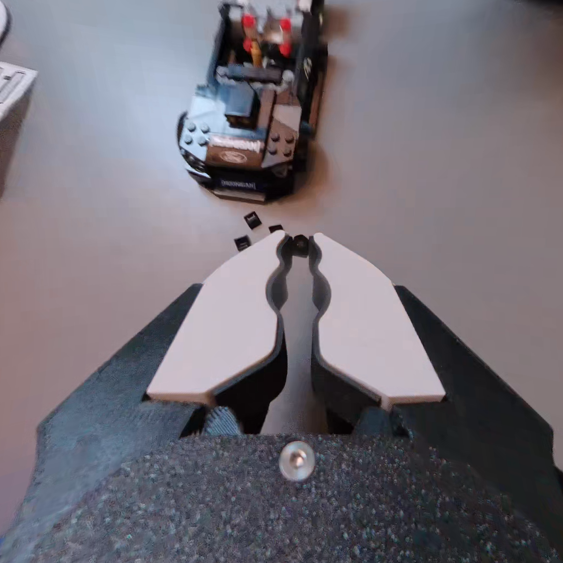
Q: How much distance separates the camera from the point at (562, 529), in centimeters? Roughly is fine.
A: The point at (562, 529) sits about 5 cm away.
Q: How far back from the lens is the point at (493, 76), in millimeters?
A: Roughly 172 mm.
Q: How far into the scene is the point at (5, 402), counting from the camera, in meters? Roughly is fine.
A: 0.19 m or so.
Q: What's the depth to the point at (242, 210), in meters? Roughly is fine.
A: I'd say 0.18 m.
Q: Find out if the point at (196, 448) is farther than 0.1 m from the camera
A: No.
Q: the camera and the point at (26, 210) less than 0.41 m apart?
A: Yes.
